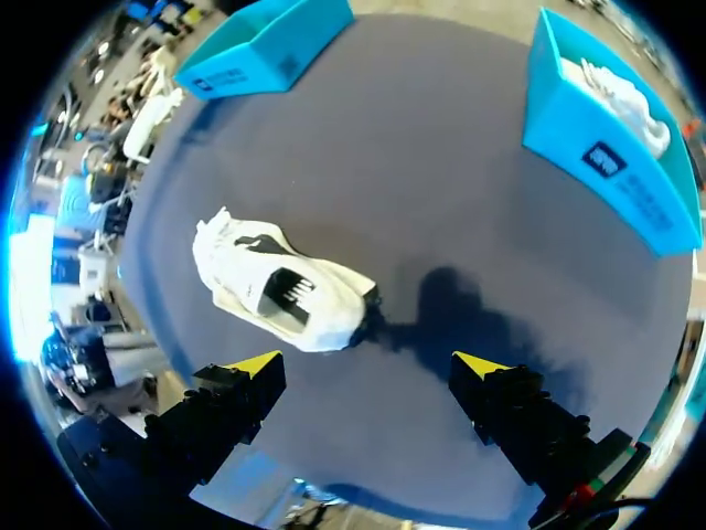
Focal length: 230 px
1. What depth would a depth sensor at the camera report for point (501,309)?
Looks like 24.0 centimetres.
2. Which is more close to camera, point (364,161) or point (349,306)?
The closer one is point (349,306).
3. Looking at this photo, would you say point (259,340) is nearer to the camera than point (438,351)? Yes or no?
no
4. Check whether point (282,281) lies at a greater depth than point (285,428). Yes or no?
no
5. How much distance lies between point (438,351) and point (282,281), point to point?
19.8 centimetres or so.
